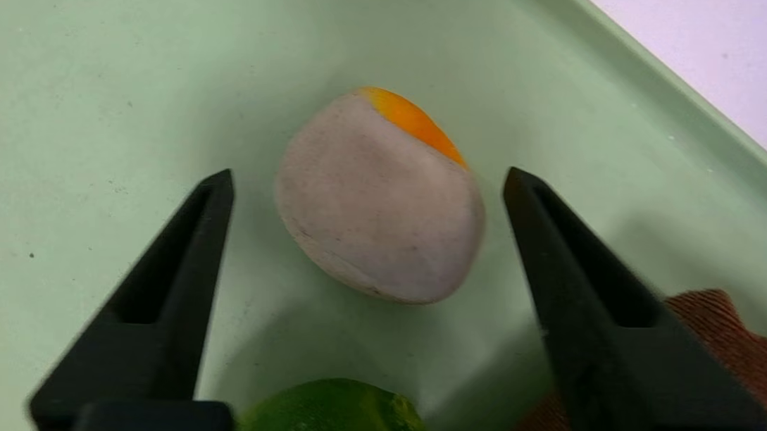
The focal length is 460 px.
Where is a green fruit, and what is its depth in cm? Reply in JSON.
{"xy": [331, 411], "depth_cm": 11.5}
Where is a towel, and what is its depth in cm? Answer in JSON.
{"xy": [718, 320], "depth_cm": 11.3}
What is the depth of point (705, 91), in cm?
14.7
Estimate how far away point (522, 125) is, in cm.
14.9
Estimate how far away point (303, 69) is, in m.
0.153
